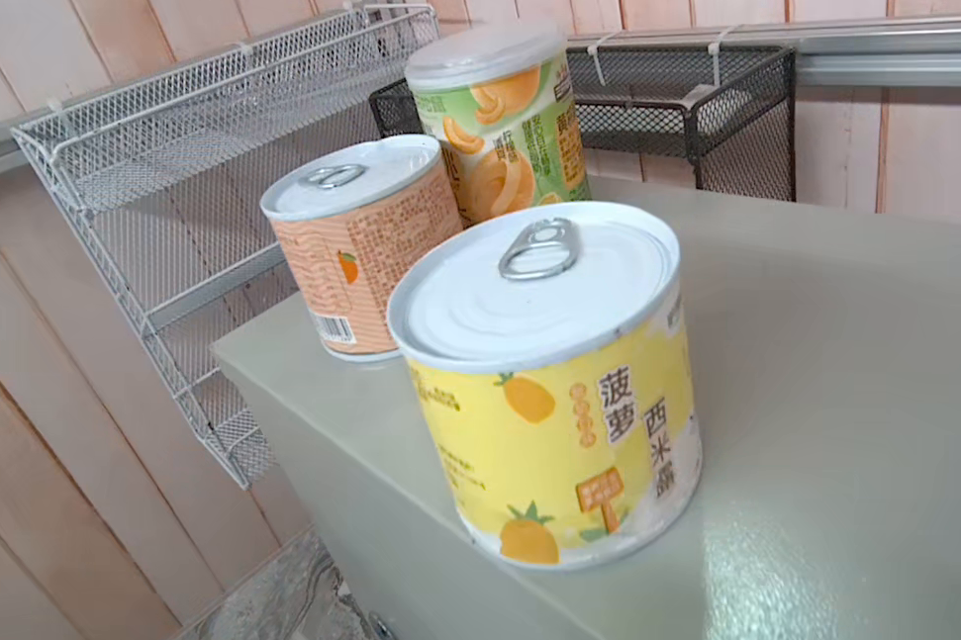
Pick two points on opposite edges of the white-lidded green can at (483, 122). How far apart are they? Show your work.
Actual span ≈ 6.4 cm
Edge pixels: (431, 135), (573, 102)
Span in the image = √((573 - 431)² + (135 - 102)²) = 146 px
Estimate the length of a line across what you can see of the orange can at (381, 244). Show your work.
Actual span ≈ 6.8 cm
Edge pixels: (296, 283), (457, 210)
Span in the image = √((457 - 296)² + (283 - 210)²) = 177 px
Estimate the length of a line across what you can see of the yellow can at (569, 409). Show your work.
Actual span ≈ 9.5 cm
Edge pixels: (514, 213), (611, 558)
Span in the image = √((611 - 514)² + (558 - 213)²) = 358 px
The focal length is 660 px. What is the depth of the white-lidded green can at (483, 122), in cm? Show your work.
Depth = focal length · actual span / span in the image = 660 · 6.4 / 146 = 28.9 cm
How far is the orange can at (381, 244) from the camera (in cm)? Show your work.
Depth = focal length · actual span / span in the image = 660 · 6.8 / 177 = 25.4 cm
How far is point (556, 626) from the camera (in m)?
0.168
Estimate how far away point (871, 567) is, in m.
0.151
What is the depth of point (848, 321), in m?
0.224
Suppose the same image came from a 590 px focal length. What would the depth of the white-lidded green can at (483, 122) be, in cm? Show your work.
Depth = focal length · actual span / span in the image = 590 · 6.4 / 146 = 25.9 cm
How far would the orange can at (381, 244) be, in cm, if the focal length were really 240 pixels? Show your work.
Depth = focal length · actual span / span in the image = 240 · 6.8 / 177 = 9.2 cm
